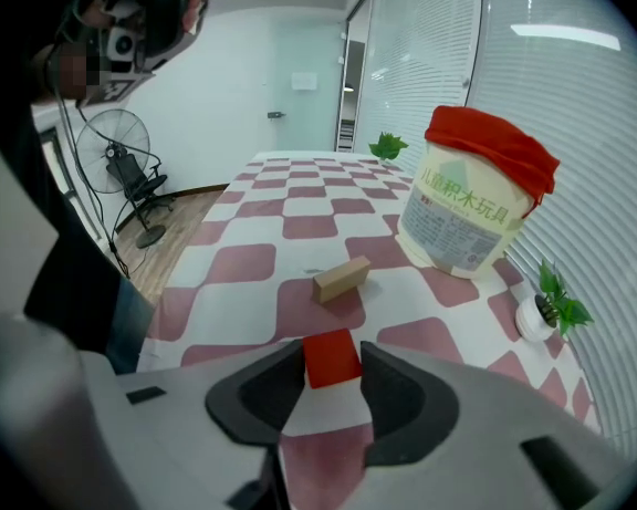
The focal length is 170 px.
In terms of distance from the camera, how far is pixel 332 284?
0.154 meters

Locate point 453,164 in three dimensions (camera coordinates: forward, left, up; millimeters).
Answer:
(139, -147, 103)

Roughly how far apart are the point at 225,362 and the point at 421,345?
0.166 metres

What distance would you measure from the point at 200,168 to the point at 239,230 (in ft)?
9.831

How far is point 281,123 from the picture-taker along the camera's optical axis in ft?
6.456

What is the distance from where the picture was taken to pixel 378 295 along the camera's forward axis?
0.177 m

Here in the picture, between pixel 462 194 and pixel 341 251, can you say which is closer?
pixel 462 194

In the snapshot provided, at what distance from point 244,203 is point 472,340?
1.417ft

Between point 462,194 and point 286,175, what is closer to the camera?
point 462,194

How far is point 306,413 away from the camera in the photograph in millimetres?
96

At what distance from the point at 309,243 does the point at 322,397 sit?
184mm

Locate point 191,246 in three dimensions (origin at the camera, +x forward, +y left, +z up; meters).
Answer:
(0.229, 0.197, 0.015)

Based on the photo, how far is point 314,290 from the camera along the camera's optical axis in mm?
163

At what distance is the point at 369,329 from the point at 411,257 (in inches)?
5.35

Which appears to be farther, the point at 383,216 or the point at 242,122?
the point at 242,122

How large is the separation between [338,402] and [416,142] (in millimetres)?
936

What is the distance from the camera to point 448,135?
5.14 inches

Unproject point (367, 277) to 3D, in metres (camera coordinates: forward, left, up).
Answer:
(0.196, -0.060, -0.027)

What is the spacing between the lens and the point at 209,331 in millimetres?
139

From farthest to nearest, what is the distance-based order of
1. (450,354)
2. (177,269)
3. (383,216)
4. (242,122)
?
(242,122) → (383,216) → (177,269) → (450,354)

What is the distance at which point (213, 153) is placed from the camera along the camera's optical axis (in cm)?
212.9

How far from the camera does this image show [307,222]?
0.909 feet

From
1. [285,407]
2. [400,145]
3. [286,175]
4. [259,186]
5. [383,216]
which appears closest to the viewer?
[285,407]
